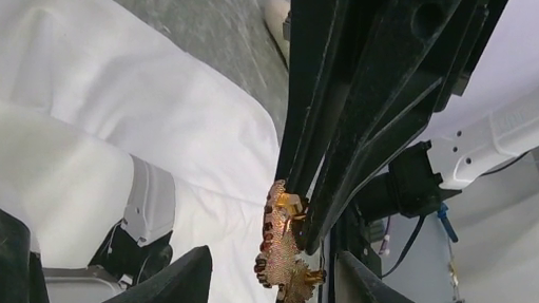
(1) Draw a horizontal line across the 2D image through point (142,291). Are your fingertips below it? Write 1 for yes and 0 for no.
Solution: 0.
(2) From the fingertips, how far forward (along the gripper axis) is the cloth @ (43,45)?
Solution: About 17.4 cm, forward only.
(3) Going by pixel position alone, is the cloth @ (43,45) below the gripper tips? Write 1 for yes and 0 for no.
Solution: 0.
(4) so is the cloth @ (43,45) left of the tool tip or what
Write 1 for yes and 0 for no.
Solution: 1
